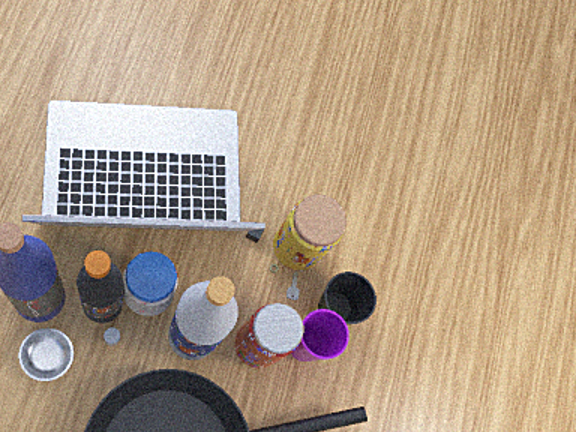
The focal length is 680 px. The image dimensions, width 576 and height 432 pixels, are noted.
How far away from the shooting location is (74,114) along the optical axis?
3.505 feet

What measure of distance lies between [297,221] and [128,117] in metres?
0.345

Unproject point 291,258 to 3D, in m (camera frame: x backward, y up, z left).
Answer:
(-1.034, -0.066, -0.005)

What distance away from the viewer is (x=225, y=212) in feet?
3.519

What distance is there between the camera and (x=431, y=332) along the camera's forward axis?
1100mm

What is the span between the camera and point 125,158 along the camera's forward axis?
106.3cm

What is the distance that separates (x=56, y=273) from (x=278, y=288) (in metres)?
0.362

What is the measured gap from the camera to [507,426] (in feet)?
3.535

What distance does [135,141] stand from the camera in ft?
3.536

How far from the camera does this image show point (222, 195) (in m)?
1.081

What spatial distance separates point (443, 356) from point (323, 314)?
247mm

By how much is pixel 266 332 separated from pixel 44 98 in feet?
1.772

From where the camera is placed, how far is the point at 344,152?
1.174m

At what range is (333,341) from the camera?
991 millimetres

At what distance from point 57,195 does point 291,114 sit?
0.417m

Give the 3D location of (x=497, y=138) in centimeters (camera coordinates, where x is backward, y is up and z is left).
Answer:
(-125.5, 13.6, -36.9)

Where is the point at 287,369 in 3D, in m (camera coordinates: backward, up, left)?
(-1.024, -0.235, 0.001)
